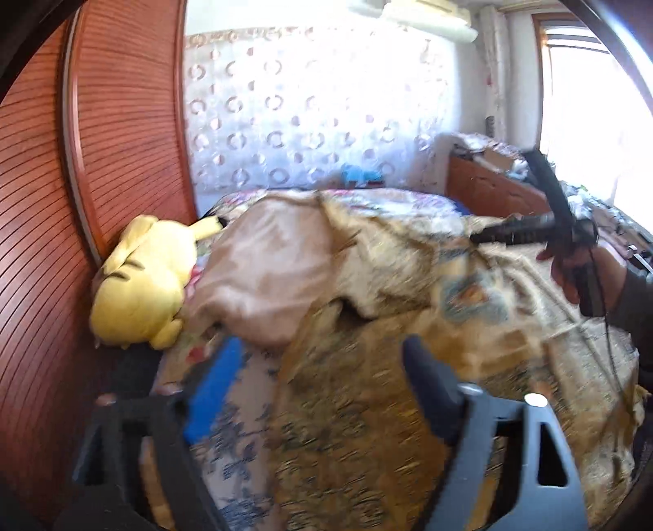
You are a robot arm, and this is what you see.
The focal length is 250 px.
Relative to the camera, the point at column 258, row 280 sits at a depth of 23.7 cm.
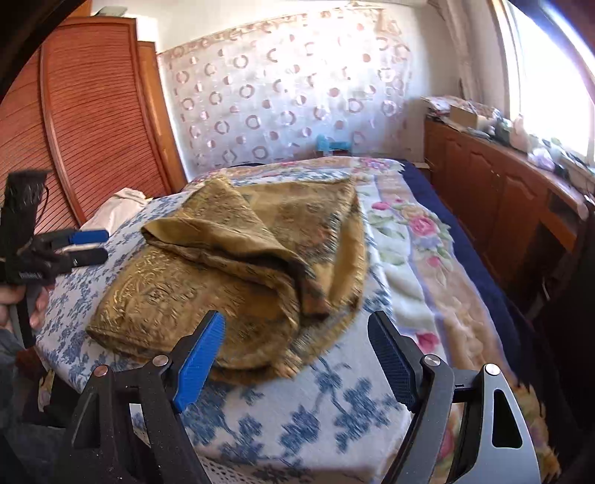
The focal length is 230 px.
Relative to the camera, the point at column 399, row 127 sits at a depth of 167.4 cm.
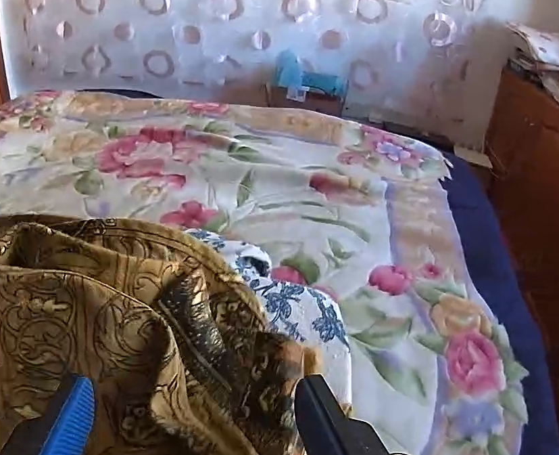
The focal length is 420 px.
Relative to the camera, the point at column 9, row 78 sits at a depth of 185.8 cm.
